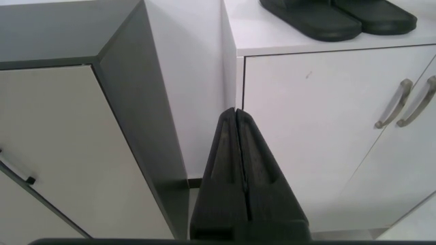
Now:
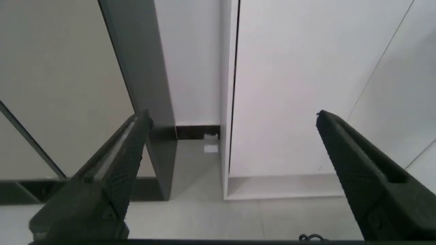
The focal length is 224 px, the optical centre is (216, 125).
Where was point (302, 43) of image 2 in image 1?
[297, 169]
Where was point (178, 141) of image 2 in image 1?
[190, 189]
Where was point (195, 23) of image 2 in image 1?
[203, 109]
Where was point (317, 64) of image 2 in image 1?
[310, 178]
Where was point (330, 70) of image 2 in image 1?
[321, 179]
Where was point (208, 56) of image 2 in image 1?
[215, 129]
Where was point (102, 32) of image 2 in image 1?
[137, 172]
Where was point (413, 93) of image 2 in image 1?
[392, 184]
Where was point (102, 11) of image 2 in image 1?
[138, 163]
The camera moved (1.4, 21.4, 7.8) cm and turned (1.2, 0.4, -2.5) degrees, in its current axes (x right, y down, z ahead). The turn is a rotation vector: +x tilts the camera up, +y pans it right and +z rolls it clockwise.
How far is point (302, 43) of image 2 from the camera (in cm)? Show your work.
Same point in image 1: (297, 169)
Lens distortion: small
Corrected for the turn = (297, 169) rotated by (-1.2, -0.4, 2.5) degrees = (293, 177)
Shift in y = 177 - 43 = 134 px
Pixels from centre = 177 - 125 = 52 px
Depth = (focal length * move down - pixels from centre * move ahead) / shift = (224 * 21.4 - 52 * 7.8) / 134 = (4793.6 - 405.6) / 134 = 4388 / 134 = 32.7 cm
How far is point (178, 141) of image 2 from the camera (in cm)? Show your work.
Same point in image 1: (190, 189)
Lens distortion: small
Corrected for the turn = (190, 189) rotated by (-1.2, -0.4, 2.5) degrees = (185, 193)
Shift in y = 193 - 141 = 52 px
Pixels from centre = 193 - 125 = 68 px
Depth = (focal length * move down - pixels from centre * move ahead) / shift = (224 * 21.4 - 68 * 7.8) / 52 = (4793.6 - 530.4) / 52 = 4263.2 / 52 = 82.0 cm
